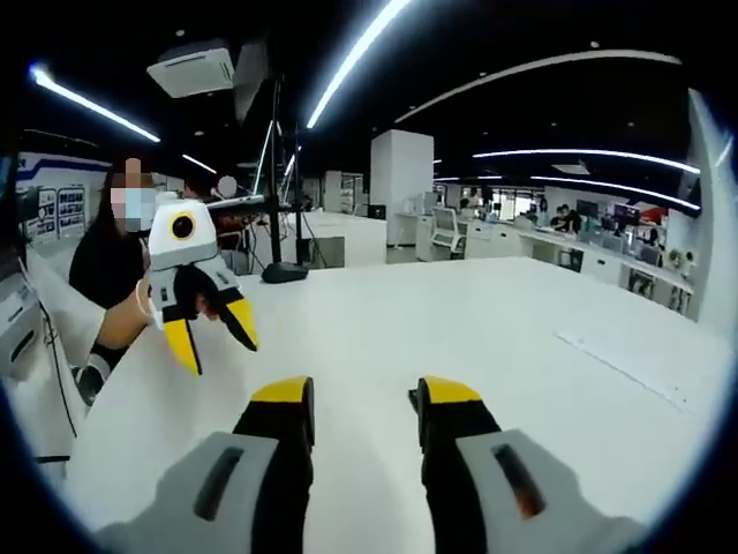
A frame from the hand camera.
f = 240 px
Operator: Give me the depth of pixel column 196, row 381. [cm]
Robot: The depth is 17.7 cm.
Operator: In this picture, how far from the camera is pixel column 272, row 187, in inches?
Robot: Its depth is about 32.5 in.
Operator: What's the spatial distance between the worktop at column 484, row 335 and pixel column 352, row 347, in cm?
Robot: approx 17.6 cm
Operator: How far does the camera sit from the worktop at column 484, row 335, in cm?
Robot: Close to 29.3 cm.
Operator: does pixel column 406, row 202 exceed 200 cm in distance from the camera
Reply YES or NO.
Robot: YES
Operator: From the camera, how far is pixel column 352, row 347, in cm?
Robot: Depth: 26.6 cm.
